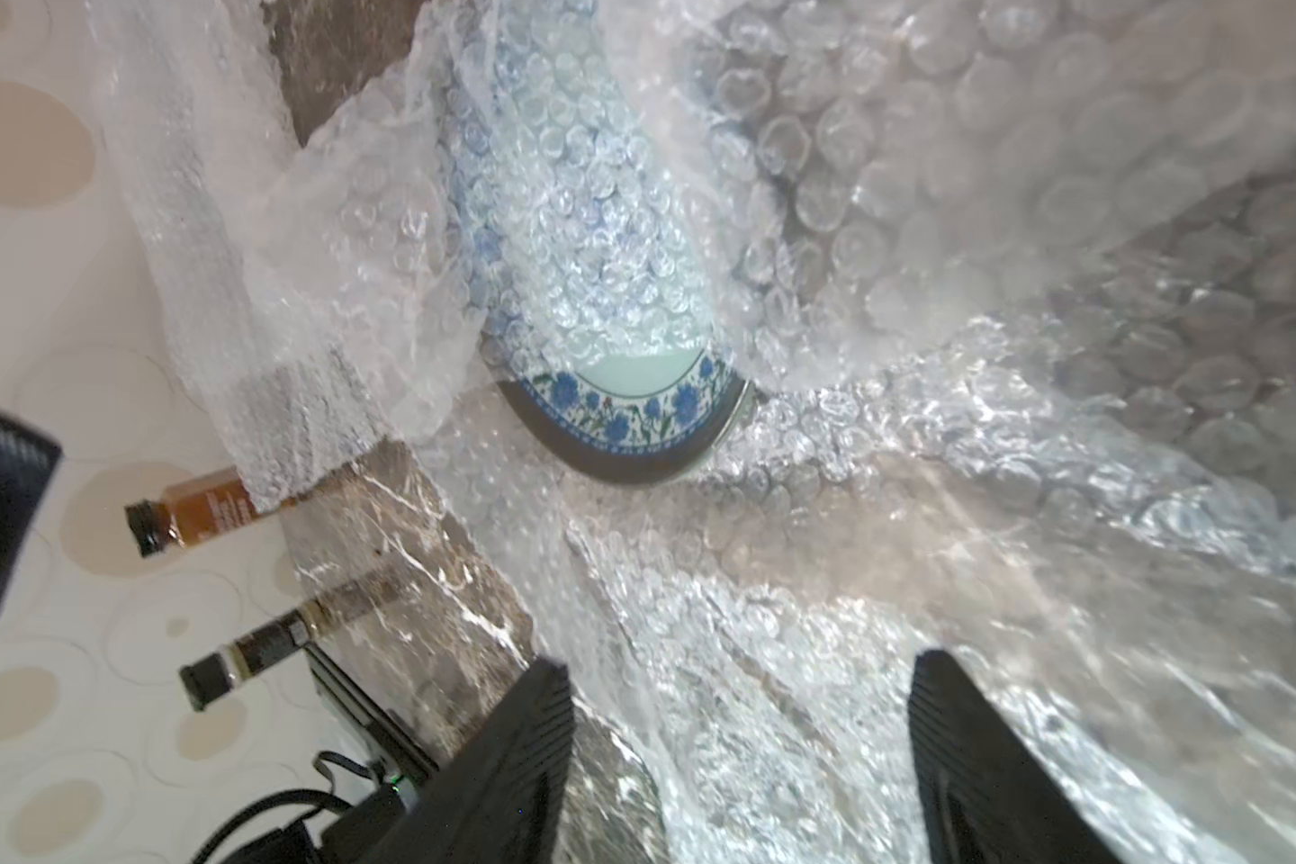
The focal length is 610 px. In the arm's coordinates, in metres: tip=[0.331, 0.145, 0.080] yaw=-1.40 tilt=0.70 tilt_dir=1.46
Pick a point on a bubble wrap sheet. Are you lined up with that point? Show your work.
Bubble wrap sheet: pixel (882, 94)
Spot straight below the gripper: (921, 502)
Error right in the picture ≈ 0.002 m
Error up in the picture ≈ 0.084 m
Picture right, in the arm's axes = (cos(yaw), sin(yaw)) = (cos(-1.40), sin(-1.40)) = (0.170, -0.985)
Picture up, in the arm's axes = (-sin(yaw), cos(yaw)) = (0.985, 0.170)
Move = error right × picture right + error up × picture up = 0.002 × (0.170, -0.985) + 0.084 × (0.985, 0.170) = (0.083, 0.012) m
New position = tip + move = (0.331, 0.145) + (0.083, 0.012) = (0.414, 0.157) m
Length of the move = √(0.083² + 0.012²) = 0.084 m
Lined up (within 0.02 m)? 0.084 ≥ 0.02, so no
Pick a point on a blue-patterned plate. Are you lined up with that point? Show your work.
Blue-patterned plate: pixel (630, 417)
Spot straight below the gripper: (921, 502)
Error right in the picture ≈ -0.097 m
Error up in the picture ≈ -0.003 m
Picture right, in the arm's axes = (cos(yaw), sin(yaw)) = (cos(-1.40), sin(-1.40)) = (0.170, -0.985)
Picture up, in the arm's axes = (-sin(yaw), cos(yaw)) = (0.985, 0.170)
Move = error right × picture right + error up × picture up = -0.097 × (0.170, -0.985) + (-0.003) × (0.985, 0.170) = (-0.019, 0.095) m
New position = tip + move = (0.331, 0.145) + (-0.019, 0.095) = (0.312, 0.240) m
Length of the move = √((-0.019)² + 0.095²) = 0.097 m
Lined up (within 0.02 m)? 0.097 ≥ 0.02, so no
